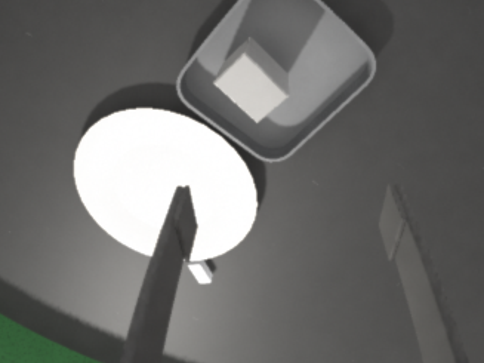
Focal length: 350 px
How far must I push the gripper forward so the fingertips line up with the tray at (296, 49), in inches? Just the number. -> 9
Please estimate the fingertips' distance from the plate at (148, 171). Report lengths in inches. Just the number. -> 13
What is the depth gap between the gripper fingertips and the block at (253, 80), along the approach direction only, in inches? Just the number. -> 7
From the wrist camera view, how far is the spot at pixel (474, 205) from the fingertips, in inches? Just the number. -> 17
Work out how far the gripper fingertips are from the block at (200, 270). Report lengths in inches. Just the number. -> 16
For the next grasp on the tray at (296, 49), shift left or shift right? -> right
